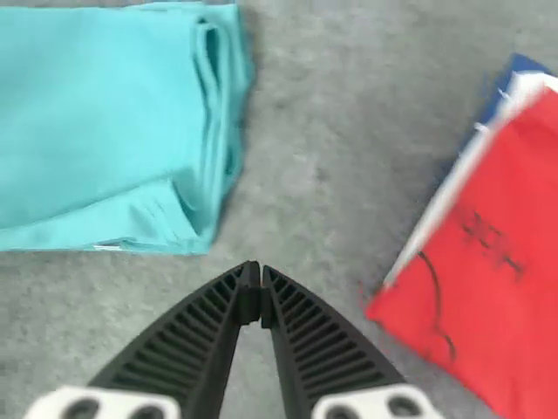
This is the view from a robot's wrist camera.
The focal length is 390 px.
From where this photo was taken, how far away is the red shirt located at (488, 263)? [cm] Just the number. 21.9
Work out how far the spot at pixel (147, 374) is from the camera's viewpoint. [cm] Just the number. 8.3
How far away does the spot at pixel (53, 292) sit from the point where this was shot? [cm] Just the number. 24.6
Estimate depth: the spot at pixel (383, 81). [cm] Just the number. 25.5
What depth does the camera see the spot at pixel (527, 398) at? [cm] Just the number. 22.0
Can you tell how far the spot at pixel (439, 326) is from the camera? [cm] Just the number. 22.5
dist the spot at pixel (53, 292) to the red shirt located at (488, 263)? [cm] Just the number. 26.0
